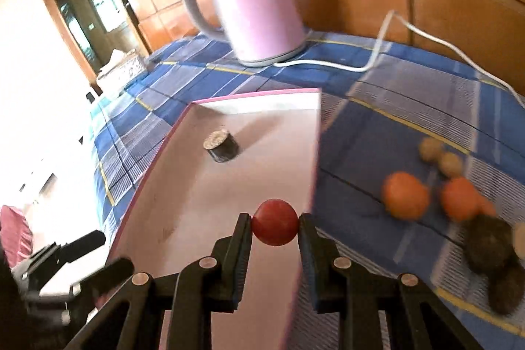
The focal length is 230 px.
I'm about to grab the small round red fruit. How wide is it?
=> 1.0 in
Can you measure the cloth located at column 378, row 114 to the small round red fruit located at column 276, row 225?
[A] 80.4 in [B] 16.7 in [C] 36.7 in [D] 7.6 in
=> [D]
Which is farther from the spot the photo was taken from, the small round red fruit or the cloth located at column 378, row 114?
[A] the cloth [B] the small round red fruit
=> [A]
